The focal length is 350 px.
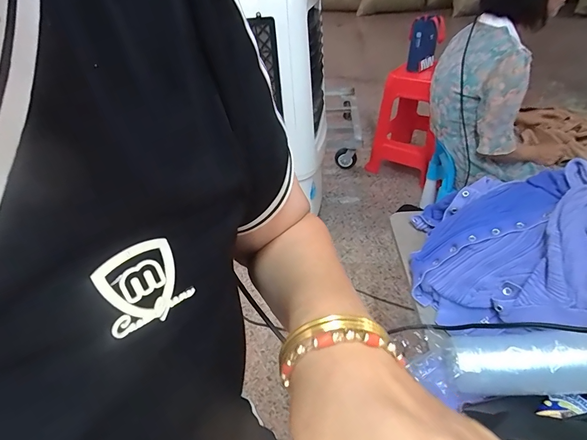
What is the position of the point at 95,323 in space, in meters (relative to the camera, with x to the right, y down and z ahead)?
(-0.081, 0.042, 0.145)

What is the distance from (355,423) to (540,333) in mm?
400

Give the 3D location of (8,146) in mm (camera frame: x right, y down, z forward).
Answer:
(-93, -24, 115)

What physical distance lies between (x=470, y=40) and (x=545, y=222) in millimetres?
751

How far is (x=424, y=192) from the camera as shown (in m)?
1.523

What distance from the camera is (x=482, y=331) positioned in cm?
46.6

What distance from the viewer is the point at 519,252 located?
1.661 ft

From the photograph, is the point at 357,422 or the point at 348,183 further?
the point at 348,183

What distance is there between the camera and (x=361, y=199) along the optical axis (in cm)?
166.5

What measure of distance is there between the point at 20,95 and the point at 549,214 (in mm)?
599

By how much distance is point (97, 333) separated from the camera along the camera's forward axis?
0.145 metres

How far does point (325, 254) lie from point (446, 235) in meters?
0.384

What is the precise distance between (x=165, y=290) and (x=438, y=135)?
1208mm

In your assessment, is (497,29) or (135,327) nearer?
(135,327)

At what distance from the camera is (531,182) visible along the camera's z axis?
581 millimetres

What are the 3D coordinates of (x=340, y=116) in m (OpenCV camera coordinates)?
(0.301, -0.664, 2.259)

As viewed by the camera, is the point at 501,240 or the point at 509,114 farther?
the point at 509,114

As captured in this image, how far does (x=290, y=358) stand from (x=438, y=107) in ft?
3.898

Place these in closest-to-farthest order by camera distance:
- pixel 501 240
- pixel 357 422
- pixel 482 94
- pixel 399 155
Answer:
pixel 357 422, pixel 501 240, pixel 482 94, pixel 399 155

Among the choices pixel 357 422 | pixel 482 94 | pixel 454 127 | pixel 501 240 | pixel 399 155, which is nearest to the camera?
pixel 357 422

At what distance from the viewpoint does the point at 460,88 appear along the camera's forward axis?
3.421ft

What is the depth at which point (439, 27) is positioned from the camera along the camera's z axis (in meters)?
1.489

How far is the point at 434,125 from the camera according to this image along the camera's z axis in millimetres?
1212
